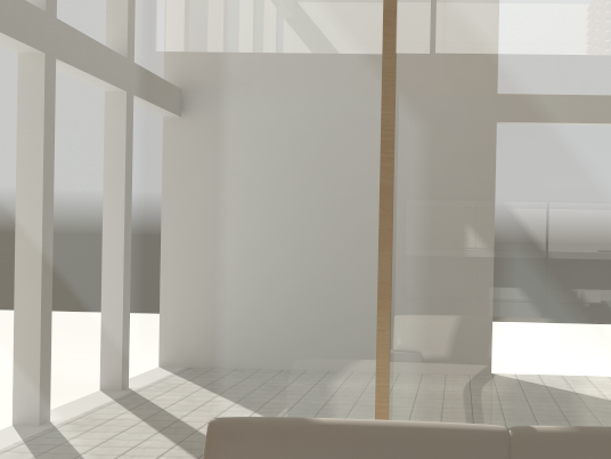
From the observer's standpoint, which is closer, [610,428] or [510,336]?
[610,428]

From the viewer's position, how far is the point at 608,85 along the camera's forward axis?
360cm

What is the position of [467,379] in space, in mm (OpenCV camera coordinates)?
(595, 550, 3659)

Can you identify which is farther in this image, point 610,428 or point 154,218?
point 154,218

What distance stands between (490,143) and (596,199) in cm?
44

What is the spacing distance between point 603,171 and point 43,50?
2.14m

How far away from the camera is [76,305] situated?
154 inches

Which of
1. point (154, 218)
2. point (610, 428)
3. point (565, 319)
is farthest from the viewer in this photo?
point (154, 218)

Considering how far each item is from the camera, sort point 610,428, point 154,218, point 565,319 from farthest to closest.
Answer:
1. point 154,218
2. point 565,319
3. point 610,428

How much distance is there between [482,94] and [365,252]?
2.38 ft

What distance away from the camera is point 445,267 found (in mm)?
3679

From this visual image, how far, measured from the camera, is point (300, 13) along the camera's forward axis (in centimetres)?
380

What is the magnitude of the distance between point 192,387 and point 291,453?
101 cm

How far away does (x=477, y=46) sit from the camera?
368 cm

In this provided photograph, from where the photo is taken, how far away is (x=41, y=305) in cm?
393

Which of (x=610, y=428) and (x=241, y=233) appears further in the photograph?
(x=241, y=233)

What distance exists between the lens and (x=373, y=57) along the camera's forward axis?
3758mm

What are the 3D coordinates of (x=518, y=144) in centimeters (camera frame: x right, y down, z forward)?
(78, -31, 365)

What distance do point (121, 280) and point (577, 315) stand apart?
1.70 meters

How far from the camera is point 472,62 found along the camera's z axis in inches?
145

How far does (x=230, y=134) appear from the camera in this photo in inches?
151

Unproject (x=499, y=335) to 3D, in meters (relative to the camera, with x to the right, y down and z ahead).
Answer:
(0.71, 0.39, 3.64)

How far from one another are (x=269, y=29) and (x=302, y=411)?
1427 mm
